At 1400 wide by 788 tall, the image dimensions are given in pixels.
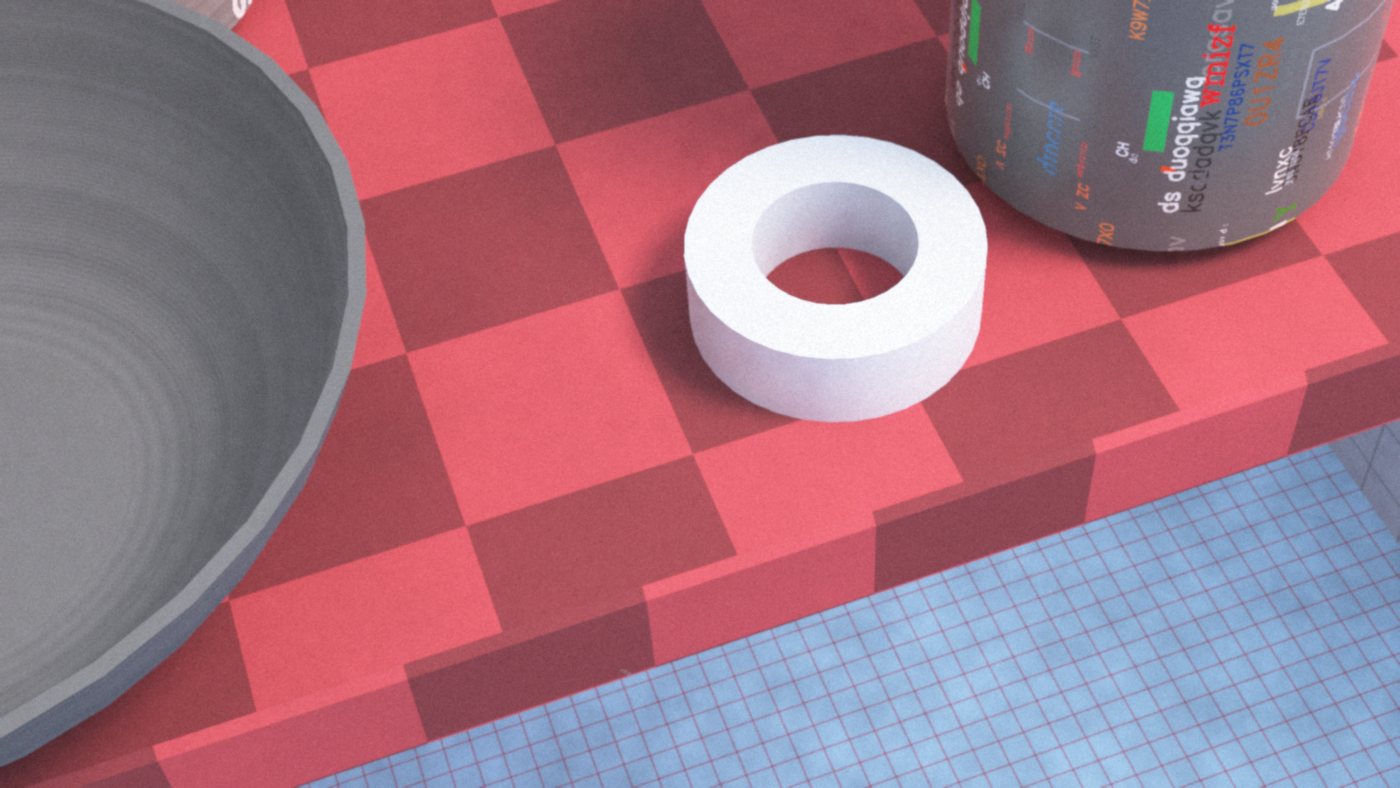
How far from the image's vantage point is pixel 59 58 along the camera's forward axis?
1.296ft

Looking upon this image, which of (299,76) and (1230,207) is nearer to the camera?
(1230,207)

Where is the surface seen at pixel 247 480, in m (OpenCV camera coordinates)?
(-0.080, 0.015, 0.357)

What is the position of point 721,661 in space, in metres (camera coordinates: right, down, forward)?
(0.015, 0.192, 1.442)

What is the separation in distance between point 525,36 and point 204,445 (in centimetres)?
13.1

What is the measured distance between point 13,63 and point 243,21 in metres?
0.074

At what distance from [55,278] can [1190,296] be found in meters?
0.226

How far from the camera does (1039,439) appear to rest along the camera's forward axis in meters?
0.376

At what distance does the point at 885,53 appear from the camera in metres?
0.444

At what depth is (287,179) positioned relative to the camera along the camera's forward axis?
370 millimetres

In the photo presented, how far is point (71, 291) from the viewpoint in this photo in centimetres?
40.2

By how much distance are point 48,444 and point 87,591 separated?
0.037 meters

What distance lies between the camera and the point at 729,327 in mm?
372

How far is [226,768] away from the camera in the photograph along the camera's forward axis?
355 mm

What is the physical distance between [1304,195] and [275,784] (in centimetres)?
22.6

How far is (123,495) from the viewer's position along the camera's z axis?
37.4cm

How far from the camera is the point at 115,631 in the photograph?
0.350 metres

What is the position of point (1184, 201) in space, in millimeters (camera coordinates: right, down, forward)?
(93, -37, 385)

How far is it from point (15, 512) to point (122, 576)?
0.092 feet

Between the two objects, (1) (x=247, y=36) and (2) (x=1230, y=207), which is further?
(1) (x=247, y=36)
